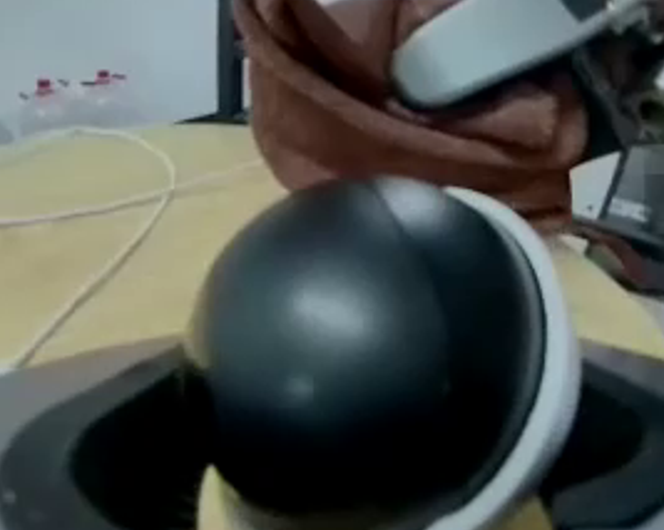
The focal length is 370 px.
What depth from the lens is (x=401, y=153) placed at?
0.378 feet

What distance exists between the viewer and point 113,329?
0.161m

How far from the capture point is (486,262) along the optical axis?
0.088m

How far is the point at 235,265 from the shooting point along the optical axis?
101 millimetres

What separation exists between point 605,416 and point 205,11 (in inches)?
93.18

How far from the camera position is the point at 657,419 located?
73 mm

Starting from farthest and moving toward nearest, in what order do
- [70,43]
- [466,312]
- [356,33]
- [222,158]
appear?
[70,43]
[222,158]
[356,33]
[466,312]

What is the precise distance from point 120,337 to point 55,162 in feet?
0.739

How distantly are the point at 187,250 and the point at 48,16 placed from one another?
1820 mm

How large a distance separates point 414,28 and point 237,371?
0.390ft

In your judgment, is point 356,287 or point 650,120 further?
point 650,120

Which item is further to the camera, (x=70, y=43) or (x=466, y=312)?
(x=70, y=43)

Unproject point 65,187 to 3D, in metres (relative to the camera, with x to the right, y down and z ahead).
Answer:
(-0.204, -0.048, 0.251)

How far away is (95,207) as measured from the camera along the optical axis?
23.5 centimetres

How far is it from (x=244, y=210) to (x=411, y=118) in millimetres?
167

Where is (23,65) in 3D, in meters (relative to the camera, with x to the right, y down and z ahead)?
(-1.368, -0.763, 1.208)

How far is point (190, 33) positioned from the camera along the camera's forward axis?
1.765 metres

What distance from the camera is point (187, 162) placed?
30.8cm

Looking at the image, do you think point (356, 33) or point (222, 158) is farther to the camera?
point (222, 158)

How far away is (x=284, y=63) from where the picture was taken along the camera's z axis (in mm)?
100

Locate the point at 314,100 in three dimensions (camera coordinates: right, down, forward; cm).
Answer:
(-0.6, -5.1, 10.8)

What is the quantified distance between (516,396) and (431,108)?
8.5 centimetres

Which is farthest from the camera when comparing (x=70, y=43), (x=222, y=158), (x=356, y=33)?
(x=70, y=43)
